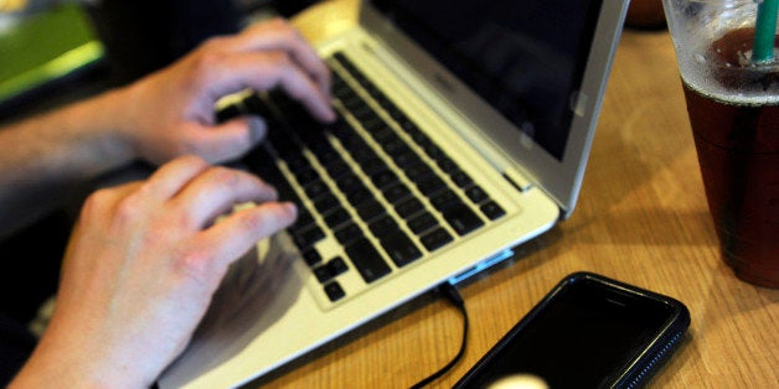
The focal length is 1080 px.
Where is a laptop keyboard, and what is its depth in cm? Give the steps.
Location: (364, 182)
Opposite edges: (247, 98), (450, 242)
Size in the image = √((450 - 247)² + (242 - 98)²) = 249 px
Actual size ≈ 22.0 cm
Distance = focal length × actual size / size in the image = 1080 × 22.0 / 249 = 95.4 cm
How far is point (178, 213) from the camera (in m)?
0.897
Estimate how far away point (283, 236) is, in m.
0.935
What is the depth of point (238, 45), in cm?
104.7
